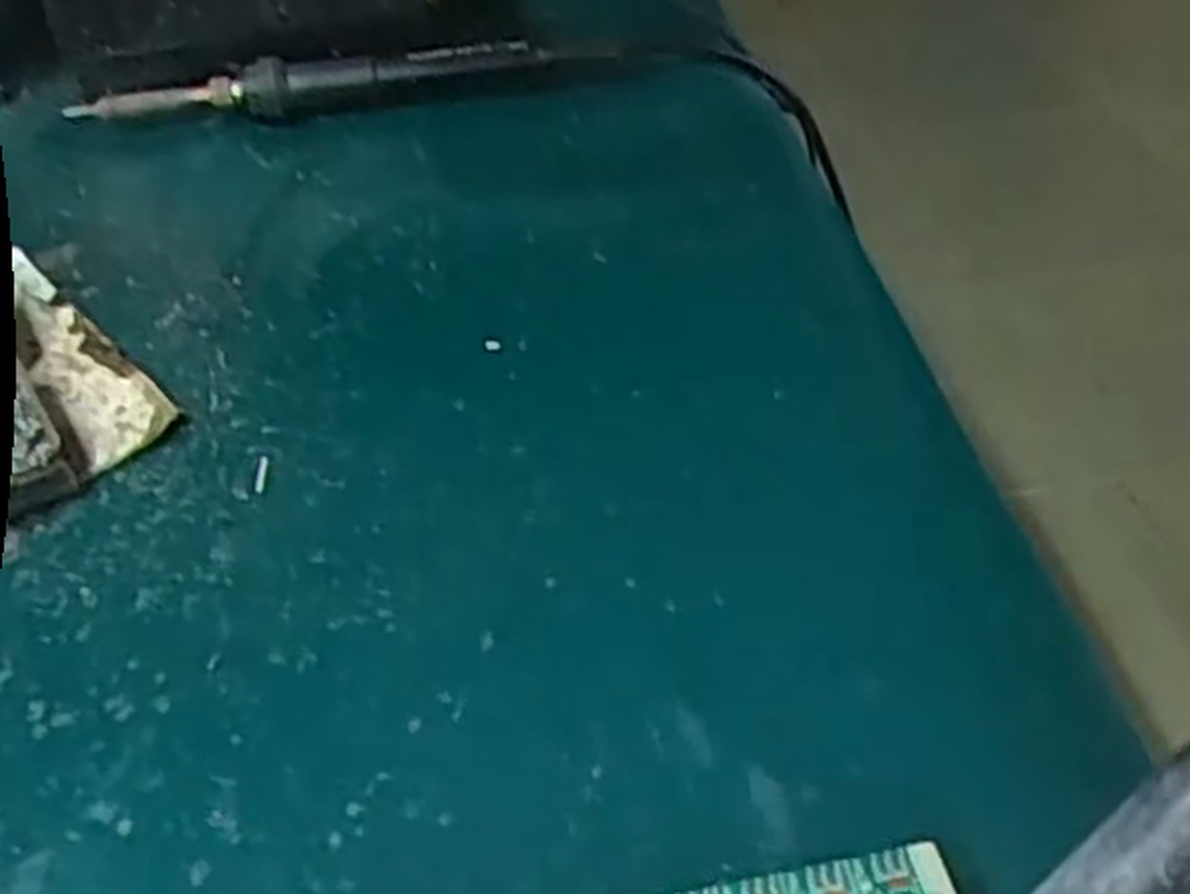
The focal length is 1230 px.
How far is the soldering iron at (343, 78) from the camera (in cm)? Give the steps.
Edges: (64, 116), (614, 53)
True span across the view ~ 22.3 cm
Span in the image = sqrt((614 - 64)**2 + (116 - 53)**2) = 554 px
Distance from the camera = focal length * true span / span in the image = 1230 * 22.3 / 554 = 49.5 cm
